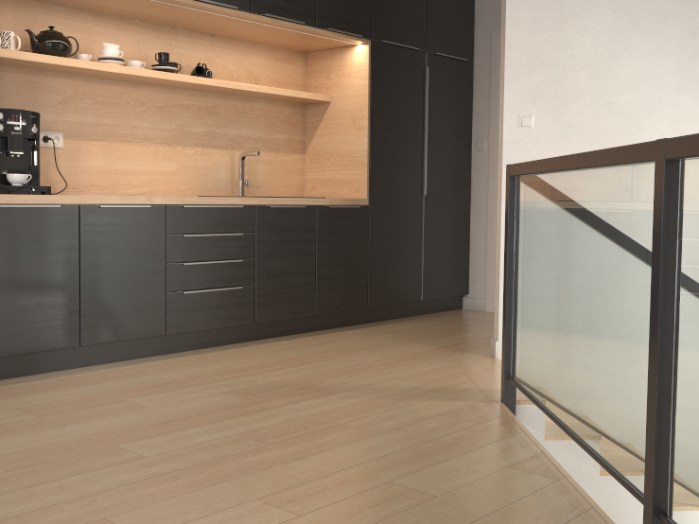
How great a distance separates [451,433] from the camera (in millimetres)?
3073

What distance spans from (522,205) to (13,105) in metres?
2.72

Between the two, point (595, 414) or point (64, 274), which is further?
point (64, 274)

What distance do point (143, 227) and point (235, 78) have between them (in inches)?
61.6

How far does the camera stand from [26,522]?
2.20 meters

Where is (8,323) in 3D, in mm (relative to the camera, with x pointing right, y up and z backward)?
(-1546, -281, -3818)

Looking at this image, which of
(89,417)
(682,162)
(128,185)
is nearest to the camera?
(682,162)

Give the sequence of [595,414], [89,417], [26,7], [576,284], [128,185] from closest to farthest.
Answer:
[595,414]
[576,284]
[89,417]
[26,7]
[128,185]

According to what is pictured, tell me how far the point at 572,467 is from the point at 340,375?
1134 millimetres

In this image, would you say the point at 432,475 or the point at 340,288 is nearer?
the point at 432,475

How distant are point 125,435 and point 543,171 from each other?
1.75 metres

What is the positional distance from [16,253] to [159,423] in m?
1.22

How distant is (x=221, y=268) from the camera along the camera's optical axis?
185 inches

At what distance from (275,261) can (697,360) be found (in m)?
3.41

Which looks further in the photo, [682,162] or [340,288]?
[340,288]

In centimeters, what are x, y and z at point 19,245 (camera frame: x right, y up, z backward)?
(-151, 8, -383)

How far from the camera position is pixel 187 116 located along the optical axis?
204 inches

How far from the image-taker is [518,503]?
7.80 feet

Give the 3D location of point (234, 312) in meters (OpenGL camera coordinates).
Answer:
(-0.66, -0.29, -4.79)

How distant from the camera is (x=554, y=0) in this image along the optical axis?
4.38 meters

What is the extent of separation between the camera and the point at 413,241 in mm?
5985

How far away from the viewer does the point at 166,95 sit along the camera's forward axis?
5.06 meters

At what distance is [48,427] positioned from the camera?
3094 millimetres
